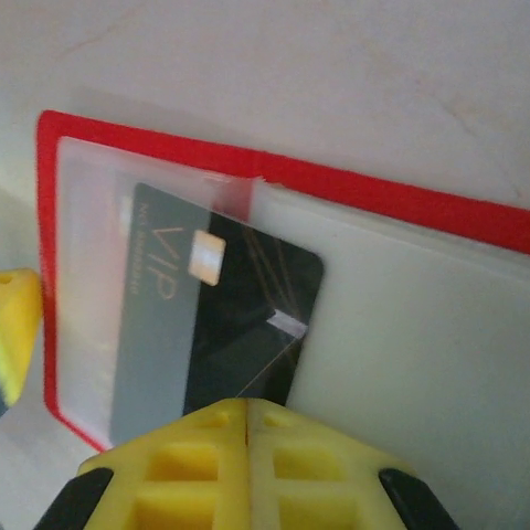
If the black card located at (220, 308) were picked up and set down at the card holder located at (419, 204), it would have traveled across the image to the right.
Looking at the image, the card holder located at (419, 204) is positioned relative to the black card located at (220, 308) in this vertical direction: up.
